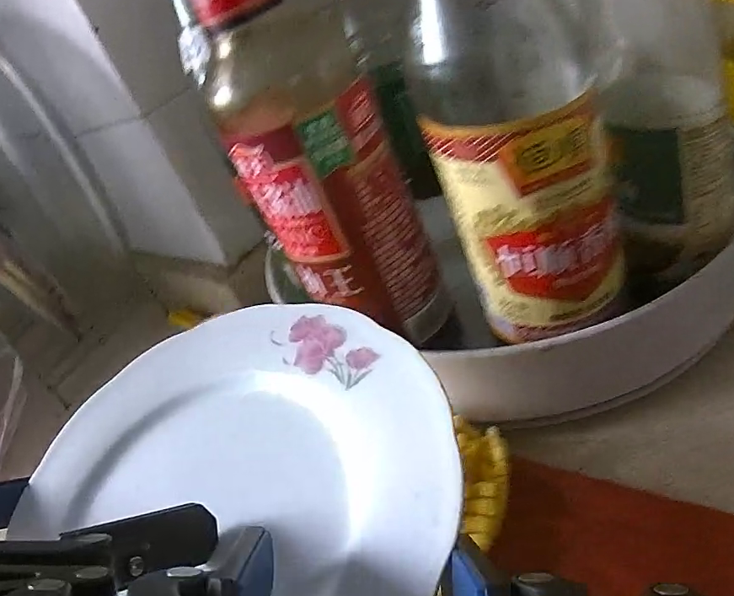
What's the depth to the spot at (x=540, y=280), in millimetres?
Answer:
about 214 millimetres
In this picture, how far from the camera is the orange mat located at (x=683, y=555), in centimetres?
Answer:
about 18.6 centimetres
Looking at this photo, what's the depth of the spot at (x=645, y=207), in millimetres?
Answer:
about 230 millimetres
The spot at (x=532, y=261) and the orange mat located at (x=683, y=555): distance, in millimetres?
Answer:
about 116 millimetres
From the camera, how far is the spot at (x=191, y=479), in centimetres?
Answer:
about 17.2 centimetres
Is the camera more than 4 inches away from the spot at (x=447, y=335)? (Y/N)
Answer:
Y
